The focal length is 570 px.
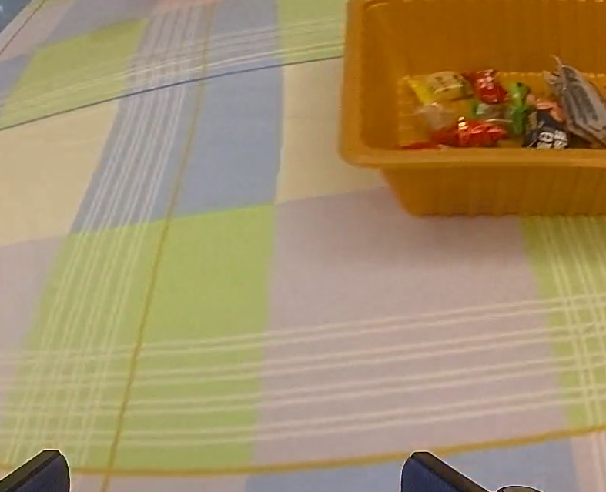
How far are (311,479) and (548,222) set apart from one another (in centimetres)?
19.9

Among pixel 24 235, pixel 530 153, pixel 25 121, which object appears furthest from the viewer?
pixel 25 121

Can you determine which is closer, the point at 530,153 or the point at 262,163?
the point at 530,153

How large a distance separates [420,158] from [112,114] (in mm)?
317

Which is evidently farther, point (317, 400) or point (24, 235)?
point (24, 235)

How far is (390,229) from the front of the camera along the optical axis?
0.335m

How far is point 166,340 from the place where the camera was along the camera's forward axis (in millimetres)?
307

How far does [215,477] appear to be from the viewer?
0.815 feet

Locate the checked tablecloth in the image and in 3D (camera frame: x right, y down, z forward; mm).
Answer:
(205, 312), at (-54, 37, 316)

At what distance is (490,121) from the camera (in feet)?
1.192

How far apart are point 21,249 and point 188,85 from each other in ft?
0.672

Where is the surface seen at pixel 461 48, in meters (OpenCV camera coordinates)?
(0.125, -0.155, 0.420)

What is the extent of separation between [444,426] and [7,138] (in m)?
0.471

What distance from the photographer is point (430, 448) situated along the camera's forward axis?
0.242 meters

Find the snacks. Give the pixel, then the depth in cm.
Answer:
(542, 120), 34.0 cm

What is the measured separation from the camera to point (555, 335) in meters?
0.269

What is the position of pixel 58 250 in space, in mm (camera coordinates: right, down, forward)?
(-168, 0, 375)

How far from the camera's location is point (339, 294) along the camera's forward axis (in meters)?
0.310

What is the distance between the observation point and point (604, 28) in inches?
15.26

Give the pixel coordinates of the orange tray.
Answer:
[545, 181]
